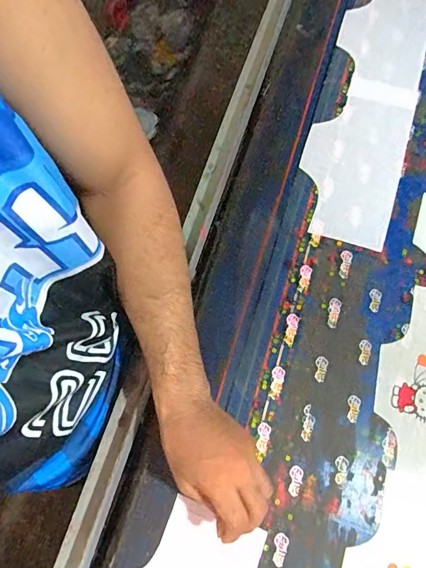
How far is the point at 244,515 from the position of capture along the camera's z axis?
1.077 ft

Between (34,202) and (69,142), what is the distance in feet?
0.24

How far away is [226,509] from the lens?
32.6 cm

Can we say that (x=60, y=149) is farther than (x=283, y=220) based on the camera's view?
No

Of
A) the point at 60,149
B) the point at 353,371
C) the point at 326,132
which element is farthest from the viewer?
the point at 326,132

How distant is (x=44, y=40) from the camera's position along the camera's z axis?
23.3 centimetres

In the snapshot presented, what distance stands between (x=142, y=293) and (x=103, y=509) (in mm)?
275

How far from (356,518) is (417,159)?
539 mm

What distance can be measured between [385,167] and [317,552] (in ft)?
1.82

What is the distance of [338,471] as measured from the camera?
0.43 meters

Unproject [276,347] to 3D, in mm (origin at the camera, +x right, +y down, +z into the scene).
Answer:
(86, 87, 505)

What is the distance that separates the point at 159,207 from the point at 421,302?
1.279 feet

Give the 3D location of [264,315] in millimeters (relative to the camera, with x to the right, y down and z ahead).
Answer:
(73, 46, 530)

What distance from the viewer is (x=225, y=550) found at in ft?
1.33

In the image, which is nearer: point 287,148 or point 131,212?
point 131,212

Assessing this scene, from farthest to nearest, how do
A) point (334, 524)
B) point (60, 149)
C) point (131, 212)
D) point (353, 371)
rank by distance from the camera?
1. point (353, 371)
2. point (334, 524)
3. point (131, 212)
4. point (60, 149)

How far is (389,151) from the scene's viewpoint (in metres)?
0.62

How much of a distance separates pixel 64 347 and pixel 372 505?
15.24 inches

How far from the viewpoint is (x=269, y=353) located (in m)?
0.50

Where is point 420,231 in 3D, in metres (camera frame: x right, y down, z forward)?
(0.309, -0.077, 0.562)

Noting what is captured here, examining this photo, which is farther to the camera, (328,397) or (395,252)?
(395,252)

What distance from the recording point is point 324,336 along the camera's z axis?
0.51 metres

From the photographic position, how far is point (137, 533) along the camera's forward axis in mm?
431
